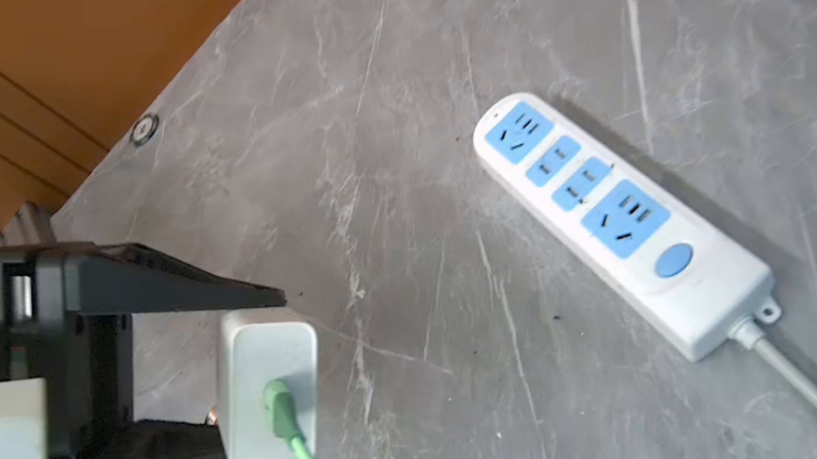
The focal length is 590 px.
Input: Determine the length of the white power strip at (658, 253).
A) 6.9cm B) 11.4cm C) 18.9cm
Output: C
